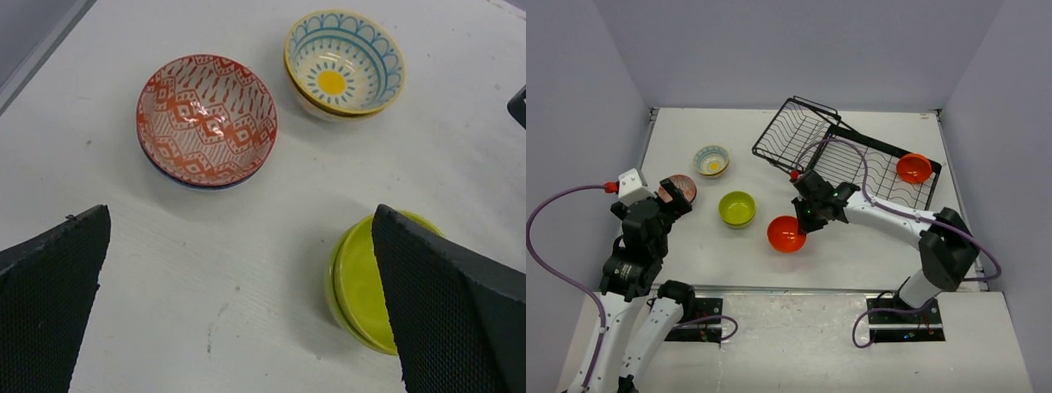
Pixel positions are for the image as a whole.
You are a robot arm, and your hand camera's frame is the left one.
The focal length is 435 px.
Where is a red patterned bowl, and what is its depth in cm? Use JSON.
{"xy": [207, 119], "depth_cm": 41.3}
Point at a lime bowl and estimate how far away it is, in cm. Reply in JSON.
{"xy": [370, 279], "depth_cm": 38.2}
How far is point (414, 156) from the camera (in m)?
0.484
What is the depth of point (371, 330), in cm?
36.3
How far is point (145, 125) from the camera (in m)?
0.360
